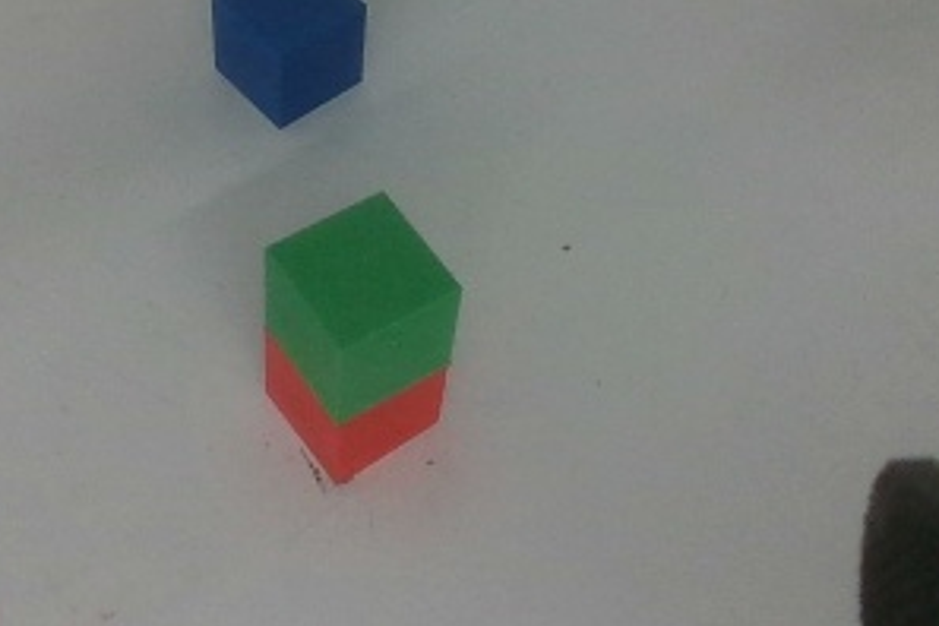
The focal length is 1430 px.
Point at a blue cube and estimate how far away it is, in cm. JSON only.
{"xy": [286, 7], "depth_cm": 62.7}
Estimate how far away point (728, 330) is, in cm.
59.1
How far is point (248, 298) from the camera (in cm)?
59.7
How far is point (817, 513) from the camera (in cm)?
54.4
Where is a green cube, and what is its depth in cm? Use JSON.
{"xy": [362, 289], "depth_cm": 48.5}
